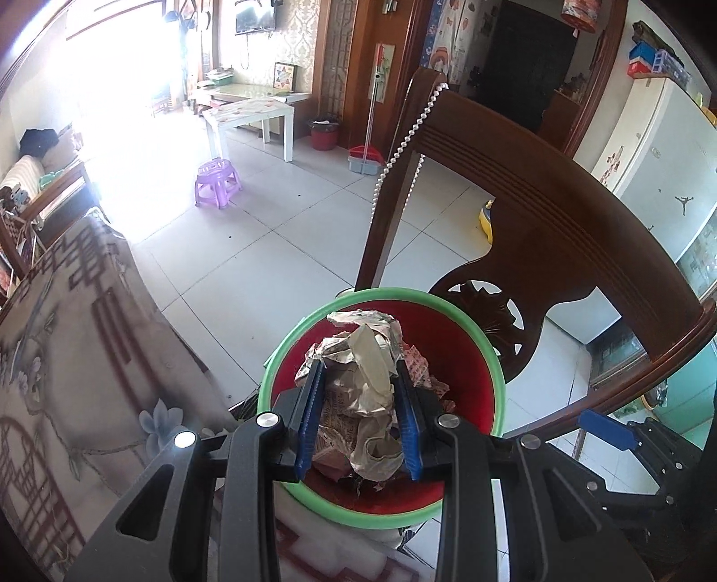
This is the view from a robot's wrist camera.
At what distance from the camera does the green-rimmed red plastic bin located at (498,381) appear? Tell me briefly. The camera is separated from the green-rimmed red plastic bin located at (498,381) by 248 mm.
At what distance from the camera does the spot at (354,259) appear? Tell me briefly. The camera is separated from the spot at (354,259) by 1345 mm.
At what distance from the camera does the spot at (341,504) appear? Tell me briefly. The camera is separated from the spot at (341,504) by 203 mm.
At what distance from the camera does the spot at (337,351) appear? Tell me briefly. The camera is separated from the spot at (337,351) by 124 mm.
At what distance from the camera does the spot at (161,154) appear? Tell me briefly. The camera is separated from the spot at (161,154) by 1890 mm.
